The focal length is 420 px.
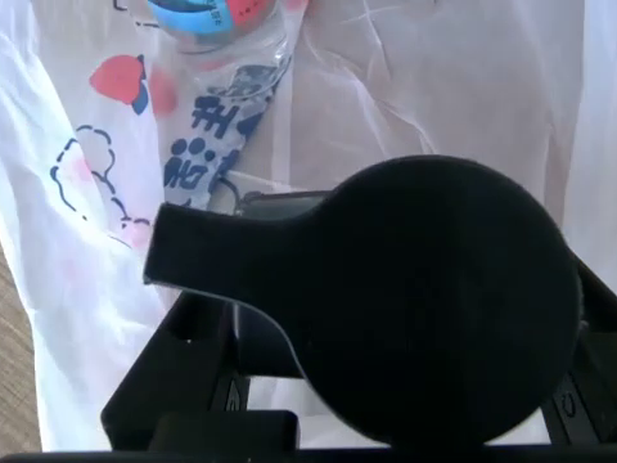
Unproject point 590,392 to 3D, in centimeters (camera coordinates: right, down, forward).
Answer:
(5.0, 2.9, 7.0)

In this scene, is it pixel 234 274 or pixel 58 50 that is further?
pixel 58 50

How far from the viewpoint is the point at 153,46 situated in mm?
201

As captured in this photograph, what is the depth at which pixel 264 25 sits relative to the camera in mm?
211

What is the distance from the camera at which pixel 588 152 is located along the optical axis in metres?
0.205

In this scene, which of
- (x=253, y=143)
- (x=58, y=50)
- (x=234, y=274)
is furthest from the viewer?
(x=253, y=143)

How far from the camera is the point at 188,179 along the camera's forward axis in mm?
215

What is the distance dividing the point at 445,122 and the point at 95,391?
205 millimetres

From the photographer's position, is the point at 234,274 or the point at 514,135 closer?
the point at 234,274

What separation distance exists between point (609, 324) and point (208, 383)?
0.078 metres

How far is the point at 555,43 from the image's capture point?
8.32 inches

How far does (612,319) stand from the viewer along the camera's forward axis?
0.079 metres

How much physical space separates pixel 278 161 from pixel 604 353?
18.1 centimetres

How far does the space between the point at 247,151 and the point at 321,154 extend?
0.133 ft

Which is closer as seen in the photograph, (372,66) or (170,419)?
(170,419)

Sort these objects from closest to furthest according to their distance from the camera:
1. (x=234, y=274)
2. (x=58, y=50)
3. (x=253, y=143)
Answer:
(x=234, y=274), (x=58, y=50), (x=253, y=143)

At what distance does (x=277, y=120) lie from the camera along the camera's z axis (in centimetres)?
23.3

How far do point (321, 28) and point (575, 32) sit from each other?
0.137 m

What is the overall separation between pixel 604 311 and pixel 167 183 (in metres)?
0.189

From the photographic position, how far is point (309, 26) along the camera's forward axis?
0.236m

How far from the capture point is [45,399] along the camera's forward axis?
7.79 inches

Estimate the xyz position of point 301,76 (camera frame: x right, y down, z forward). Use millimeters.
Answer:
(-3, -86, 233)

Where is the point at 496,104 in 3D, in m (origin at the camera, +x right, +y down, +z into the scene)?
(0.096, -0.064, 0.205)
